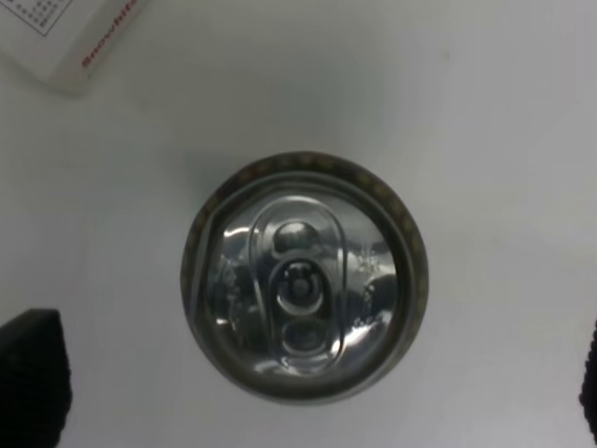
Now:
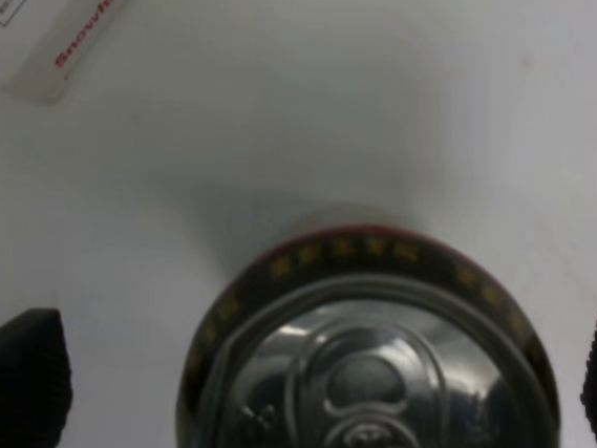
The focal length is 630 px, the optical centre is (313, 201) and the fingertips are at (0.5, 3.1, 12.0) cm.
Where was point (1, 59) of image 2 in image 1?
[42, 61]
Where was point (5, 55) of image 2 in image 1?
[45, 58]
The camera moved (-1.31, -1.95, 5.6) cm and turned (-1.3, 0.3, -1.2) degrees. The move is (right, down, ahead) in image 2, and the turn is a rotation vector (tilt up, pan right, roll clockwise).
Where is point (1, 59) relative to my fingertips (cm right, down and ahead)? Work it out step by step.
Same point in image 1: (42, 61)
Lens distortion: small
With the camera's turn undone = (42, 61) rotated by (1.3, -0.3, 1.2) degrees = (40, 40)
Disparity in x = 40 − 1 = 39 px
Pixels from centre = 40 − 313 = -273 px
Depth = (focal length × move right − pixels from centre × move ahead) ÷ disparity = (630 × (-1.31) − (-273) × 5.6) ÷ 39 = (-825.3 − (-1528.8)) ÷ 39 = 703.5 ÷ 39 = 18.0 cm
Right of the camera ≈ -8.8 cm
Down from the camera ≈ -4.0 cm
Offset = (right, down, depth) − fingertips = (-8.8, -4.0, 18.0) − (0.5, 3.1, 12.0) = (-9.3, -7.1, 6.0) cm
Is that point where the fingertips would close? no
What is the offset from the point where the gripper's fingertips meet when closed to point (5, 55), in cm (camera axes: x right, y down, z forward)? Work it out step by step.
Same point in image 1: (45, 58)
Lens distortion: small
With the camera's turn undone = (45, 58) rotated by (1.3, -0.3, 1.2) degrees = (43, 37)
Disparity in x = 43 − 5 = 38 px
Pixels from centre = 43 − 313 = -270 px
Depth = (focal length × move right − pixels from centre × move ahead) ÷ disparity = (630 × (-1.31) − (-270) × 5.6) ÷ 38 = (-825.3 − (-1512)) ÷ 38 = 686.7 ÷ 38 = 18.1 cm
Right of the camera = (x − centre x) × depth ÷ focal length = (5 − 313) × 18.1 ÷ 630 = -8.8 cm
Down from the camera = (y − centre y) × depth ÷ focal length = (55 − 201) × 18.1 ÷ 630 = -4.2 cm
Offset = (right, down, depth) − fingertips = (-8.8, -4.2, 18.1) − (0.5, 3.1, 12.0) = (-9.3, -7.3, 6.1) cm
Is that point where the fingertips would close? no
